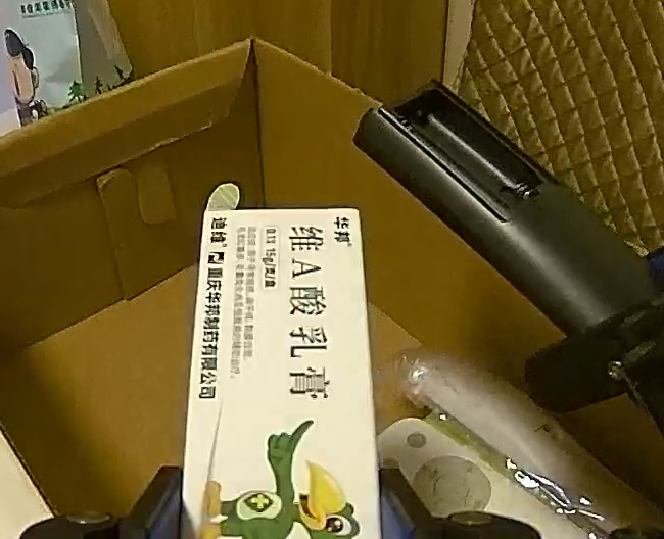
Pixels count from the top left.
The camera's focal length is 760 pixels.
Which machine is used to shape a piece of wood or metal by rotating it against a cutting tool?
A lathe
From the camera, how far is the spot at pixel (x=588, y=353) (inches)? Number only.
7.0
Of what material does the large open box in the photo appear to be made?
The large open box appears to be made of brown cardboard.
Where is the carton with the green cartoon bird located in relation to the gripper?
The carton is between the two dark fingers of the gripper.
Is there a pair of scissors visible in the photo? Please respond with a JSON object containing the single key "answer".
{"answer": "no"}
